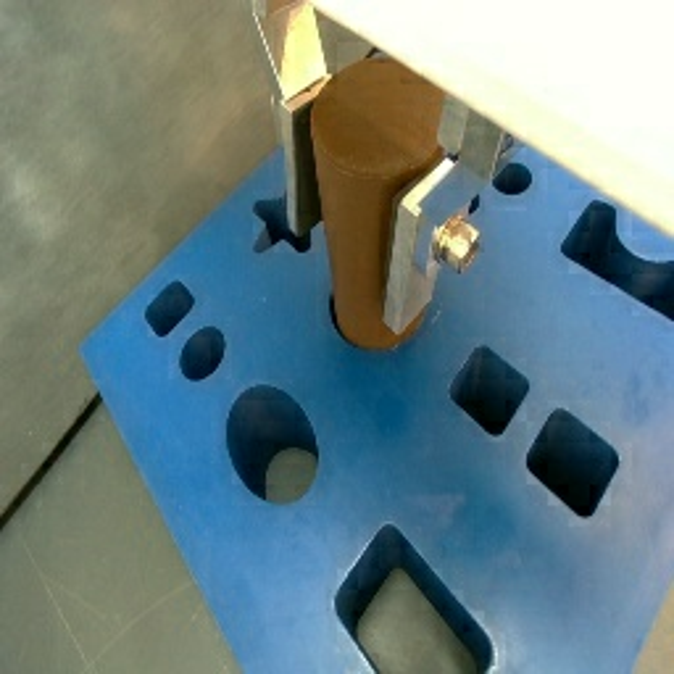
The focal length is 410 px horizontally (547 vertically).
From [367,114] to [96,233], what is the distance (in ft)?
0.66

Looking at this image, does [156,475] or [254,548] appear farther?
[156,475]

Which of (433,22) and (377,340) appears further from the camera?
(377,340)

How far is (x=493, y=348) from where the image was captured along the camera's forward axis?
172 mm

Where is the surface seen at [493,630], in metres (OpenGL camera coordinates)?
(0.053, -0.070, -0.130)

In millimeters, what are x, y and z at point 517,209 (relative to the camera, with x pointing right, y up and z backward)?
(94, 49, -204)

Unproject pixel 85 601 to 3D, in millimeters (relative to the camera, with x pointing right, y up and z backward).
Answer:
(-120, -97, -201)

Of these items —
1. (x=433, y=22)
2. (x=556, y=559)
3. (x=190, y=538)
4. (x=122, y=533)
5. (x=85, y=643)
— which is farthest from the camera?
(x=122, y=533)

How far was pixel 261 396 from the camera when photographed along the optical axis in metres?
0.19

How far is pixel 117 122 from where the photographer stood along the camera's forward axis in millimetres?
262

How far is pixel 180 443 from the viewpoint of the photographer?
0.18 meters

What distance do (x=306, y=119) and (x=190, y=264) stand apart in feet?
0.39

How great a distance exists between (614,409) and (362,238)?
10.6 centimetres

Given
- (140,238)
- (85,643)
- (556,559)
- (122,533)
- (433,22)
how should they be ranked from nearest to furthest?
(433,22) → (556,559) → (85,643) → (122,533) → (140,238)

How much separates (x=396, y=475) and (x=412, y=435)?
14mm

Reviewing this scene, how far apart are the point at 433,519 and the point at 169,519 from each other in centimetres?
10.5

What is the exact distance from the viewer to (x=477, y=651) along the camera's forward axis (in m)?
0.14

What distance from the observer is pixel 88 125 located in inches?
10.03

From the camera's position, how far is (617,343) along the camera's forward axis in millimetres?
162

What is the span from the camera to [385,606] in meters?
0.17

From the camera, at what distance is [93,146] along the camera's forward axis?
256mm

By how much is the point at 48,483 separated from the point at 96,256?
0.10m

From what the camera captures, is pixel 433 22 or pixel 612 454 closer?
pixel 433 22
